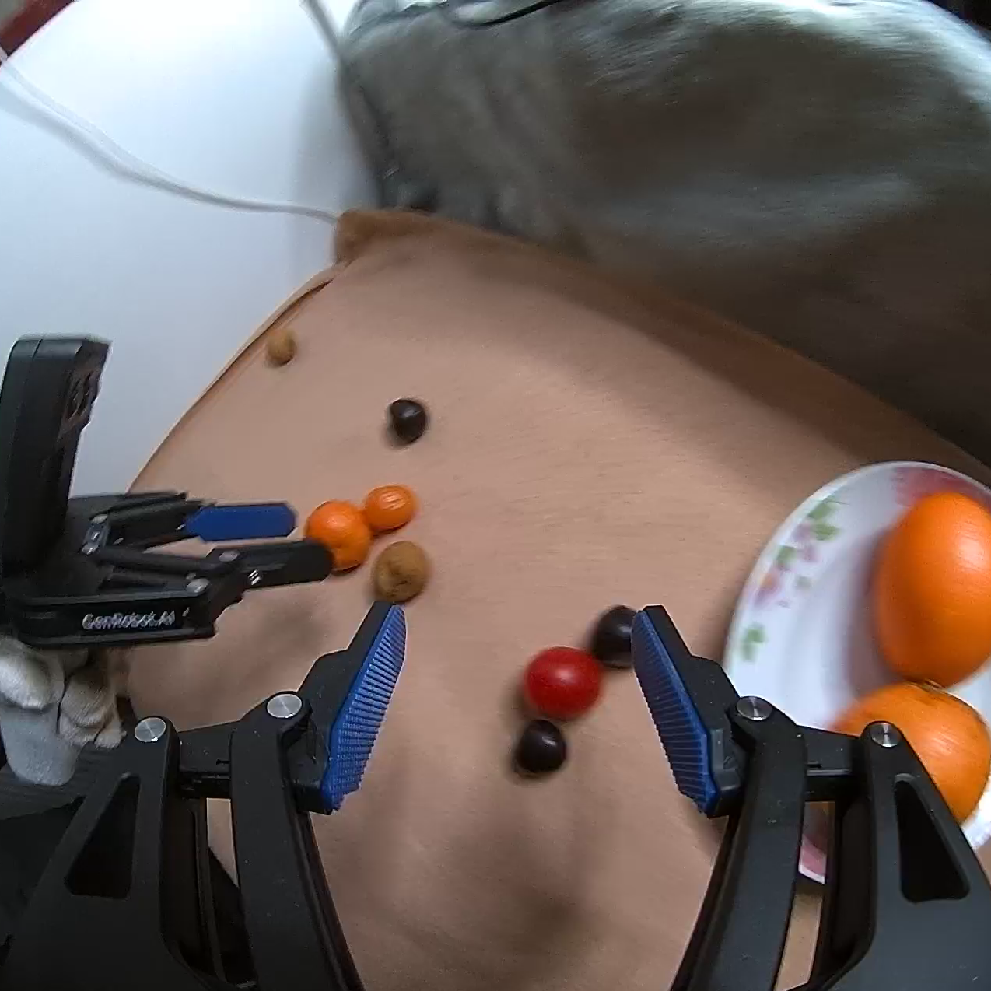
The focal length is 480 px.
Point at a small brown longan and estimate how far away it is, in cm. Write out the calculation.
Position in the image: (400, 570)
Opposite edges: (372, 571), (430, 571)
Size in pixels = 430 − 372 = 58 px
Physical size ≈ 2.8 cm
Distance = focal length × physical size ÷ size in pixels = 480 × 2.8 ÷ 58 = 23.2 cm
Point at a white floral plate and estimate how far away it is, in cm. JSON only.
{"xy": [803, 647], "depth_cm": 16.0}
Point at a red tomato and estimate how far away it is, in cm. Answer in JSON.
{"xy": [560, 679], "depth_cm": 17.1}
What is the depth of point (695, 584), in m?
0.196
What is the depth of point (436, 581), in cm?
23.3
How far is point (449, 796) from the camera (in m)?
0.182
